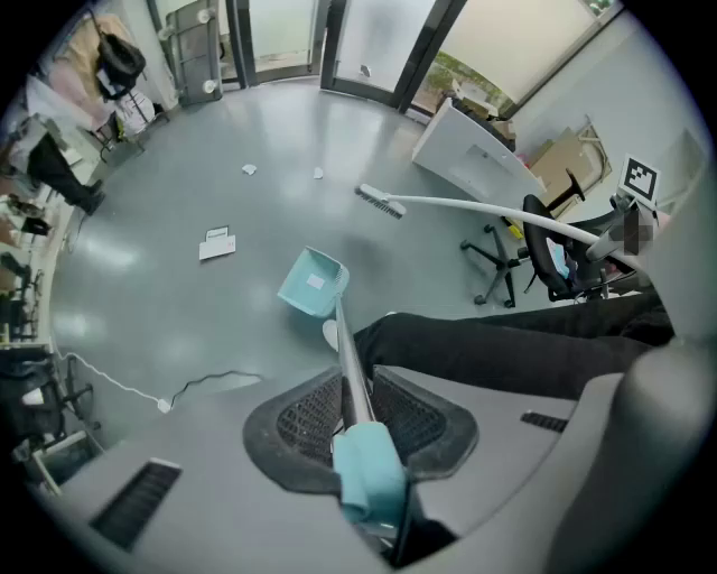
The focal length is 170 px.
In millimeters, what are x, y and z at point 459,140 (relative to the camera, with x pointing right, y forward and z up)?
(713, 870, 1025)

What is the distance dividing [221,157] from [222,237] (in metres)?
0.64

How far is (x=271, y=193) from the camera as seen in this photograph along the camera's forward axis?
827 mm

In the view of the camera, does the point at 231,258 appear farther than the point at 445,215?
No

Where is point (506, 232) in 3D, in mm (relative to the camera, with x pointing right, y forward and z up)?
(1489, 1342, 532)

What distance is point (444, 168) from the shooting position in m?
1.13

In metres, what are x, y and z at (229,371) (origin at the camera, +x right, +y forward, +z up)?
(-0.605, 0.624, -0.403)

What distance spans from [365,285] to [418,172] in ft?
3.37

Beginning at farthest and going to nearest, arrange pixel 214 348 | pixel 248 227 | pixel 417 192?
pixel 417 192 > pixel 248 227 > pixel 214 348

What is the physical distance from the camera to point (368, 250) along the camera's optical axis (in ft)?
2.98

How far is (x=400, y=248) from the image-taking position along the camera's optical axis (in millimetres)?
965

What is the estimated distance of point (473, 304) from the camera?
3.438 feet

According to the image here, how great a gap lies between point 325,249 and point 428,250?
0.64 meters

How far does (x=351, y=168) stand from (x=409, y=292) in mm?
877

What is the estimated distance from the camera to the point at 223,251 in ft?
2.34

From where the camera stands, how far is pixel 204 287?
2.168 feet

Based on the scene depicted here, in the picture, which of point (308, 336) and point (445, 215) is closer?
point (308, 336)

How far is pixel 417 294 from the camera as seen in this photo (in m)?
0.94

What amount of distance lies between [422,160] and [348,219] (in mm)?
862

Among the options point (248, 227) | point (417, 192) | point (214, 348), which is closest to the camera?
point (214, 348)

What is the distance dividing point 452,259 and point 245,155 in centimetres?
155.2

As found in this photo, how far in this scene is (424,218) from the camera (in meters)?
1.06
